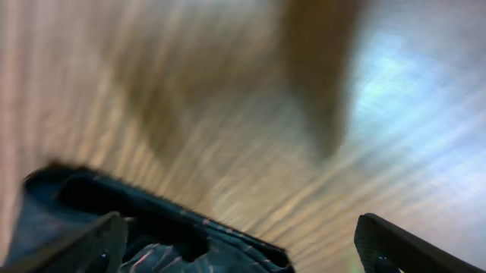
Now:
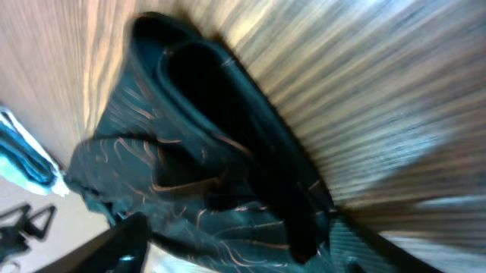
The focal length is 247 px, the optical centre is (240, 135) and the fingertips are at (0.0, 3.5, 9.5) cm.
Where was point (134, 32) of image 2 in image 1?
[26, 188]
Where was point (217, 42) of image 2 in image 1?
[84, 170]
